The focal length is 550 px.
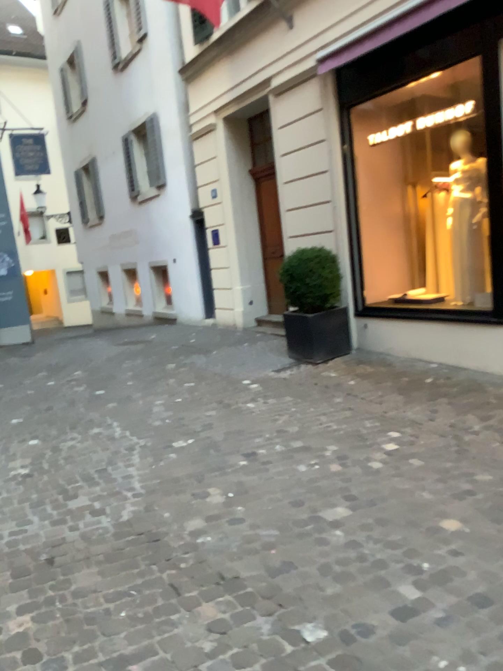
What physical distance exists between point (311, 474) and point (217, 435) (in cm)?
108

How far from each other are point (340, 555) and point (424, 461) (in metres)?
1.34

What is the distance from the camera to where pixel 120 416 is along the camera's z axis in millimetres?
4977

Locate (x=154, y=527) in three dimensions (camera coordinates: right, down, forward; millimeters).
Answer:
(-511, 1059, 2932)

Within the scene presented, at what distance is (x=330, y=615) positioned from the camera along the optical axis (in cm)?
217

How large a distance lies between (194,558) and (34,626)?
0.74 metres

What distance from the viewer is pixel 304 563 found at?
254 centimetres

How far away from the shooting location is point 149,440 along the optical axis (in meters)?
4.31

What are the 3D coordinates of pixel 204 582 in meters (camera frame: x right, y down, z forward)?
(-0.20, 1.12, 2.43)

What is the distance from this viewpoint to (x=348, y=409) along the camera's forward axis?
494cm

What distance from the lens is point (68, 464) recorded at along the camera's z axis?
3.86m

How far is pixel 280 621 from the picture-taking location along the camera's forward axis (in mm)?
2150

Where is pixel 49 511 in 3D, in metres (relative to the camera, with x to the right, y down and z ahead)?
(-1.15, 1.05, 3.16)

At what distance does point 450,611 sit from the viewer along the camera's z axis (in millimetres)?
2184

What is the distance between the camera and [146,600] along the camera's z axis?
2.31 metres

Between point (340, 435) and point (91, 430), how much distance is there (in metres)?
2.06
